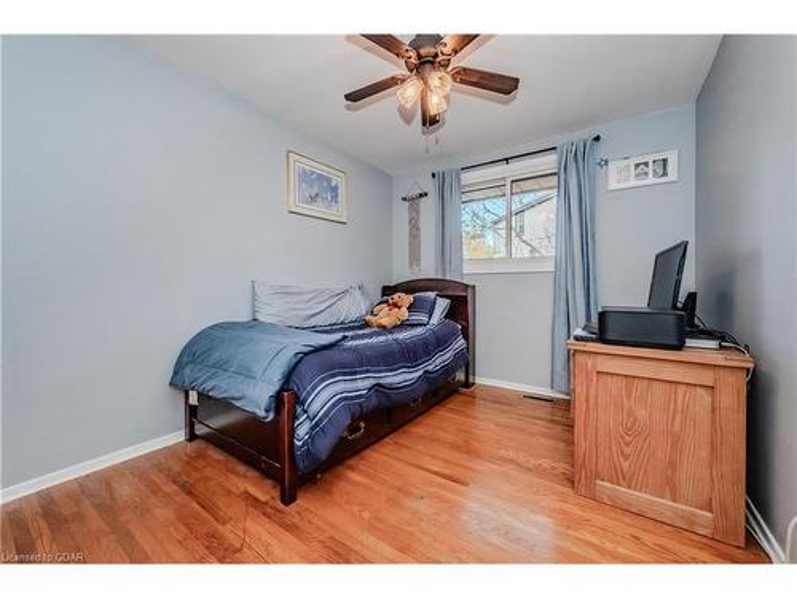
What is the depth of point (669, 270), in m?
1.51
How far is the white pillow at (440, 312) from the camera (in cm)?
287.1
